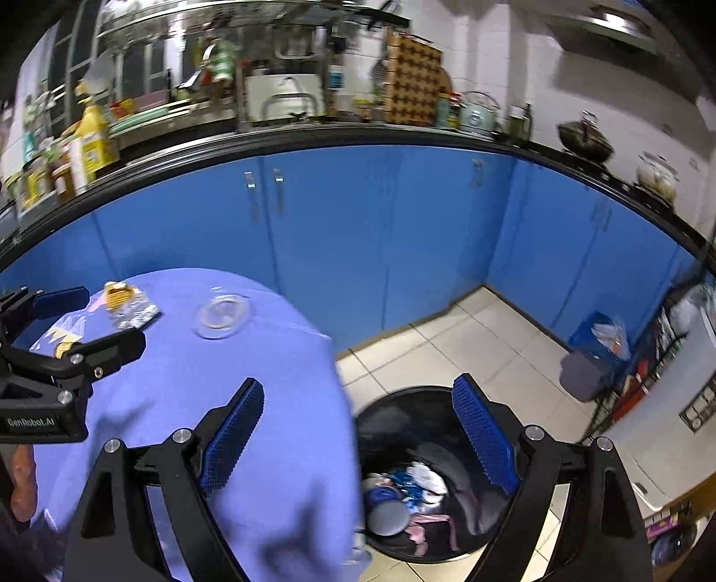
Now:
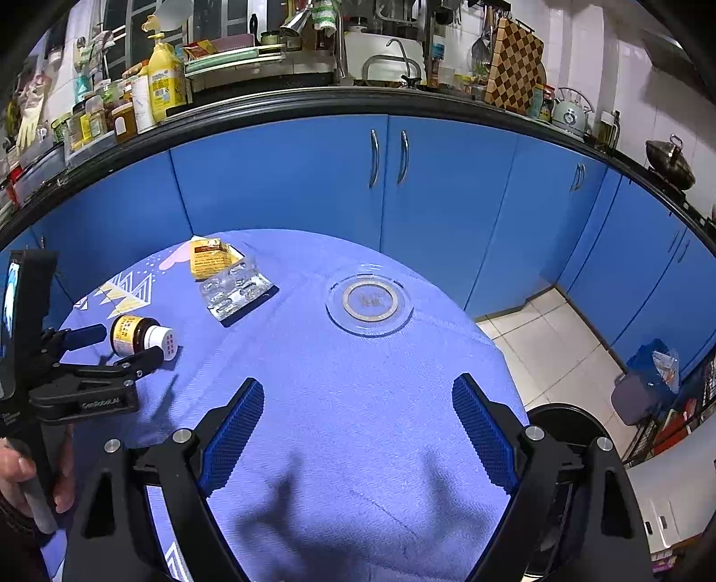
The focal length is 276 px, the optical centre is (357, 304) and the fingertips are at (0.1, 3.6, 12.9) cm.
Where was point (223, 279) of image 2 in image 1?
[126, 311]
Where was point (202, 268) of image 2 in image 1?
[113, 305]
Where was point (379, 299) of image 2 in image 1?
[230, 311]
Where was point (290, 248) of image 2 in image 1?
[177, 282]
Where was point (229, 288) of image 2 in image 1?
[130, 317]
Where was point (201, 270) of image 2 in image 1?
[112, 307]
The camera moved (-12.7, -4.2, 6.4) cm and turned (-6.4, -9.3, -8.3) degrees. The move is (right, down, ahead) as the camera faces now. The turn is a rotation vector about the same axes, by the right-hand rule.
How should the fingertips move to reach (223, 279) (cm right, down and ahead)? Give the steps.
In image 1: (126, 311)
Lens distortion: too large to triangulate
Depth ≈ 26.5 cm
Right of the camera ≈ -14.1 cm
Down from the camera ≈ -2.6 cm
From the fingertips = (right, down, depth) − fingertips = (-14.1, -2.6, 26.5) − (0.1, 3.6, 12.9) = (-14.2, -6.2, 13.6) cm
Between the fingers? no
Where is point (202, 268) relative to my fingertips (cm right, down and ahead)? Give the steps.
In image 1: (113, 305)
Lens distortion: too large to triangulate
Depth ≈ 28.3 cm
Right of the camera ≈ -18.0 cm
Down from the camera ≈ -4.1 cm
From the fingertips = (right, down, depth) − fingertips = (-18.0, -4.1, 28.3) − (0.1, 3.6, 12.9) = (-18.1, -7.7, 15.4) cm
Between the fingers? no
